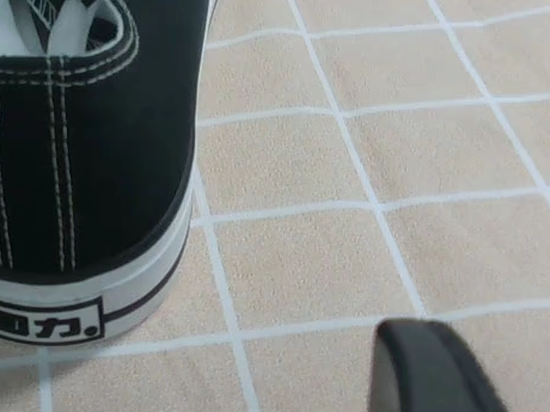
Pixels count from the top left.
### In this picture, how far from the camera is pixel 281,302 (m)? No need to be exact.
0.29

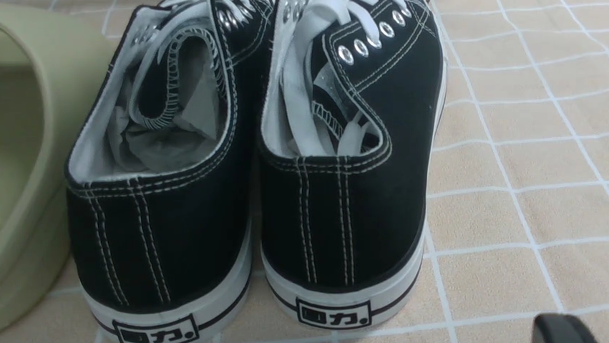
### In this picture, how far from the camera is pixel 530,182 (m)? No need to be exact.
0.33

